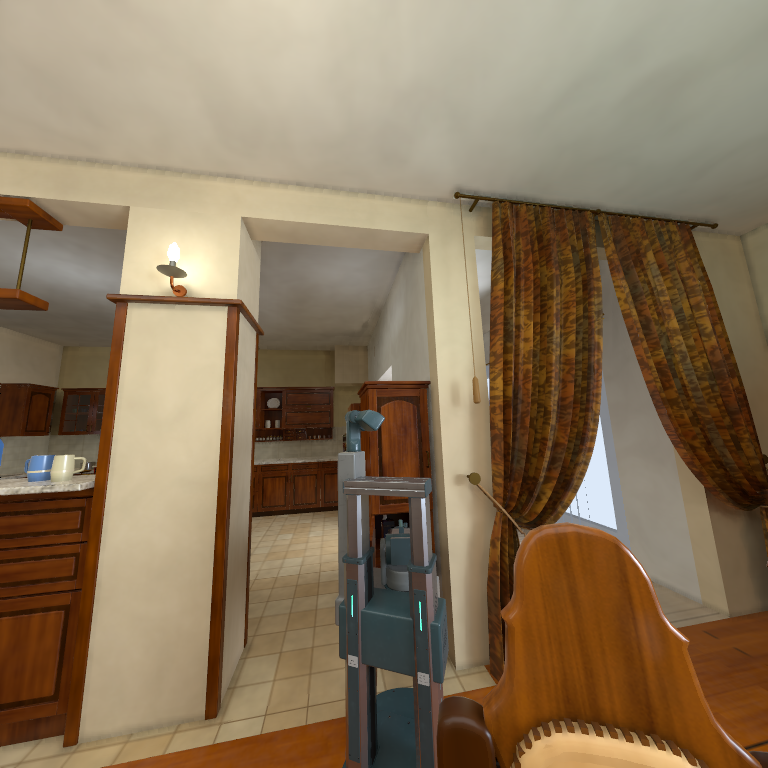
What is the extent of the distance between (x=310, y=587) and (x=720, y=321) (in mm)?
3978

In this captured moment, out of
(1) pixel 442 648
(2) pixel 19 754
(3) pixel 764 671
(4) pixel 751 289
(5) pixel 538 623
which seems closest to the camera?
(5) pixel 538 623

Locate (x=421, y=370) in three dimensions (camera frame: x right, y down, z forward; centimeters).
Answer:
(29.2, -10.5, 221.7)

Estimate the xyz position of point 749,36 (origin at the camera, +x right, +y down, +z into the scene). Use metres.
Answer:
(1.593, -1.514, 1.242)

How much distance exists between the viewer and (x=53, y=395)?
4.539 metres

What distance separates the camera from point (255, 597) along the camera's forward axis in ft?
7.856

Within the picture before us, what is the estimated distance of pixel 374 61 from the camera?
1.285 meters

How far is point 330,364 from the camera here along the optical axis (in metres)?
5.841

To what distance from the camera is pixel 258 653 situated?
178.5 cm

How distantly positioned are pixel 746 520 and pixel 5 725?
453.1 cm

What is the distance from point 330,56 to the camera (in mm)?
1262

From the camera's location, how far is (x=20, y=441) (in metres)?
4.361

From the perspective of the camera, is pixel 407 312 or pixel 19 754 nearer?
pixel 19 754

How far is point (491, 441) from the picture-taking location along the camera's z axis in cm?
178.3

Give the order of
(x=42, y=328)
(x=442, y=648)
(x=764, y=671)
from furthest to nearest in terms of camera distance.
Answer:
(x=42, y=328)
(x=764, y=671)
(x=442, y=648)

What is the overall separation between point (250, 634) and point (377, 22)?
3408mm

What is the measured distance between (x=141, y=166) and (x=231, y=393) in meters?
1.521

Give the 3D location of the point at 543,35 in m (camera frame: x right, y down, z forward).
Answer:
(0.681, -1.488, 1.217)

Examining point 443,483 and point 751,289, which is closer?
point 443,483

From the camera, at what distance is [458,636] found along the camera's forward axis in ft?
5.388

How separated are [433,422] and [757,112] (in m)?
2.466

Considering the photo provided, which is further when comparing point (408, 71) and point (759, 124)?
point (759, 124)

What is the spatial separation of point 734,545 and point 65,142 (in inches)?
197.70
